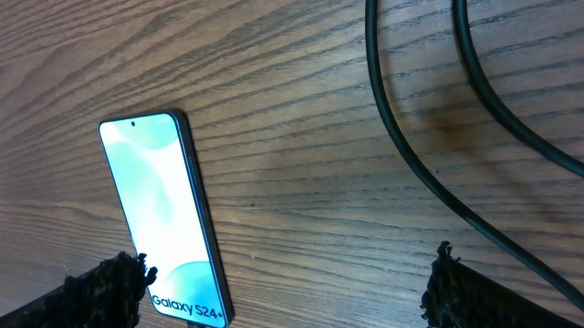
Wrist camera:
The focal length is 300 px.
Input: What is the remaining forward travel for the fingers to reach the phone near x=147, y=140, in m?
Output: 0.104 metres
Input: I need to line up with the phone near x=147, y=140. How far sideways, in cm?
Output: Left: 9.1 centimetres
